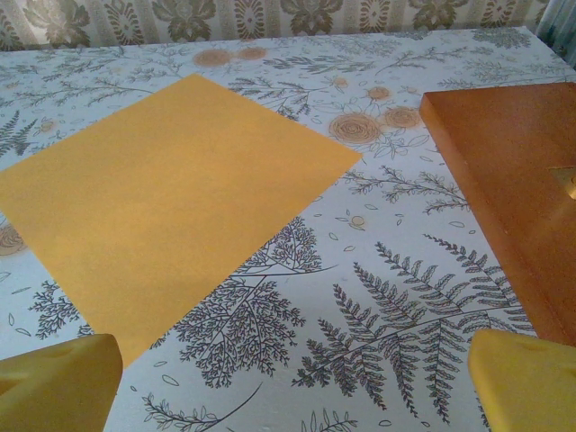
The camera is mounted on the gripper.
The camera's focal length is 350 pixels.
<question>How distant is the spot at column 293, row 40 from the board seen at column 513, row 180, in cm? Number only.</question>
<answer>27.3</answer>
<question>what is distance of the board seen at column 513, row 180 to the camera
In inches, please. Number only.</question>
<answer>8.5</answer>
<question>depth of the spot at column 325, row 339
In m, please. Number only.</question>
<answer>0.169</answer>
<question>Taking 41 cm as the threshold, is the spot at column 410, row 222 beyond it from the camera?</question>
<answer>no</answer>
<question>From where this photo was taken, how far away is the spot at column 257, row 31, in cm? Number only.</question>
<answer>40.8</answer>
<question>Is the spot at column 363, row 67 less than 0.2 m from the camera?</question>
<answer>no</answer>
